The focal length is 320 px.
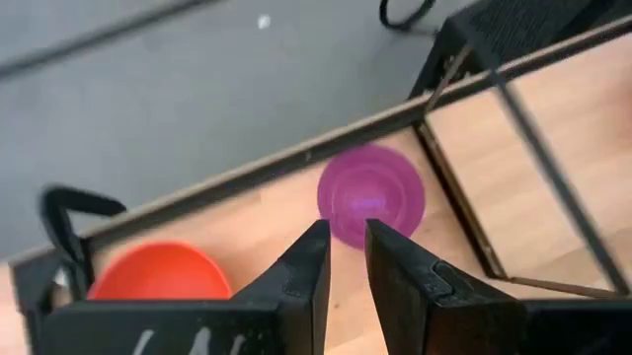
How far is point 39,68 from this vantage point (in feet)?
4.551

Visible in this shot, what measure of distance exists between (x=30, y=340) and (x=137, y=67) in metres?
1.317

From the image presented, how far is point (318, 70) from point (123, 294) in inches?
47.33

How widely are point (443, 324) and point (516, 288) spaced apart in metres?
0.381

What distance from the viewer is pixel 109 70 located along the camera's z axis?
1.378 meters

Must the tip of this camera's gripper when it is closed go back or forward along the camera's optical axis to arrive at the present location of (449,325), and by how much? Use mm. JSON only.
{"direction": "back", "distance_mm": 58}

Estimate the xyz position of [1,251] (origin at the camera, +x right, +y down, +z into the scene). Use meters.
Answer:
(-1.232, 0.277, 1.231)

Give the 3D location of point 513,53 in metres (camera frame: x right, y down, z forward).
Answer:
(0.450, -0.293, 0.728)

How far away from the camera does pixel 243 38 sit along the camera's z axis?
54.82 inches

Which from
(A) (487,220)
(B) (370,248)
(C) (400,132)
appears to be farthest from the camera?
(C) (400,132)

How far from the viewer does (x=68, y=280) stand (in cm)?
34.2

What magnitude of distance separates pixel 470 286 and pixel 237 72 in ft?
4.709

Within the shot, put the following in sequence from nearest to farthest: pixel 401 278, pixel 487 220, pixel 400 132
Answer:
pixel 401 278 < pixel 487 220 < pixel 400 132

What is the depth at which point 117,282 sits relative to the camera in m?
0.313

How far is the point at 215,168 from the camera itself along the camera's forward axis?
128.0 cm

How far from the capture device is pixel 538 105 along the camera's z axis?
36.4 cm

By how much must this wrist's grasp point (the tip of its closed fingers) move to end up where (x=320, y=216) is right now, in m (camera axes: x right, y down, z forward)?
(-0.008, 0.024, 0.274)

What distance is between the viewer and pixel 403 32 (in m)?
1.376

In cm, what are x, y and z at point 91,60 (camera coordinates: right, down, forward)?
(-100.0, -52.9, 139.1)

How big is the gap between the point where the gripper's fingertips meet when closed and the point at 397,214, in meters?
0.280

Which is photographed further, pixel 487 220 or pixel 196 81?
pixel 196 81

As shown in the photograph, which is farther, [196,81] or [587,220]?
[196,81]

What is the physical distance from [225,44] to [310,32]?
0.375m

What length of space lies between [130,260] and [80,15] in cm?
166.5

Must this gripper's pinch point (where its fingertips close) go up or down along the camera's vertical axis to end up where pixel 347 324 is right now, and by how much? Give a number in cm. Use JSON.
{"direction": "down", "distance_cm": 14.3}

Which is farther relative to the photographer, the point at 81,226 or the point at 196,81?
the point at 196,81

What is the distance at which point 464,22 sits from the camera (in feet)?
2.454
